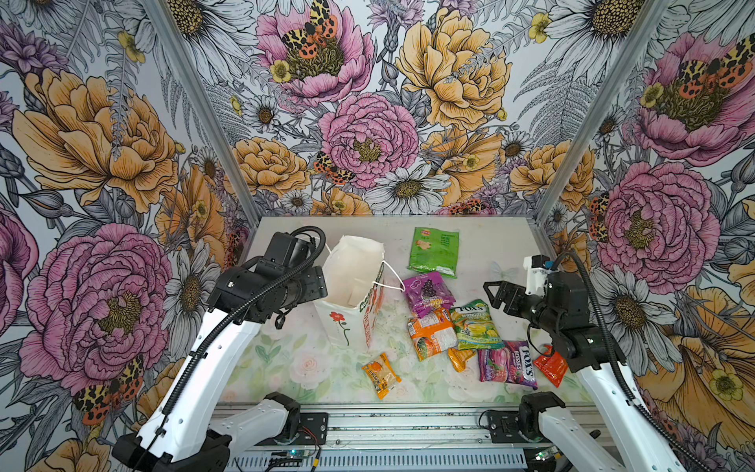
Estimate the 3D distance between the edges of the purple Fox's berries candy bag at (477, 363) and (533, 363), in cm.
15.2
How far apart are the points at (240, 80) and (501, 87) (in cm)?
75.9
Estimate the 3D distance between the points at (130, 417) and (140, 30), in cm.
86.2
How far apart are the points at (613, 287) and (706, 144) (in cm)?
42.6
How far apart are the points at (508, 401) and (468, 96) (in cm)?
88.1
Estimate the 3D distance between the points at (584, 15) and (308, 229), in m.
0.88
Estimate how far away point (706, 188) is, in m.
0.63
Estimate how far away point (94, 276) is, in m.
0.57
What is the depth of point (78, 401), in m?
0.55
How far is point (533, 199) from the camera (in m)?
1.22
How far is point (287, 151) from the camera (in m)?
1.03
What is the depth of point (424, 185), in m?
1.15
